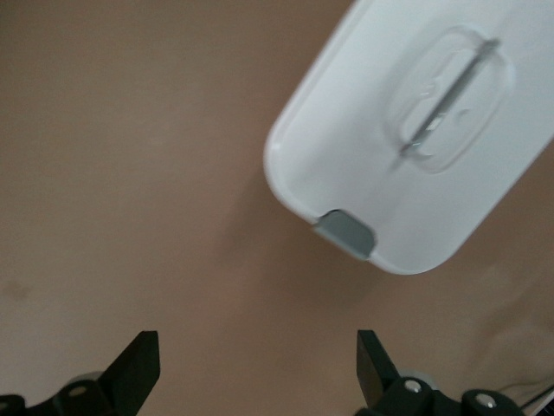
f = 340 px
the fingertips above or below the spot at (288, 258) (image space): Below
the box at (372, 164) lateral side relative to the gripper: Right
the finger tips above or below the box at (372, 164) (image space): Below
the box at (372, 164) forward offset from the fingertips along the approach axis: 0.156 m
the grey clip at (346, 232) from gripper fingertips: 0.171 m
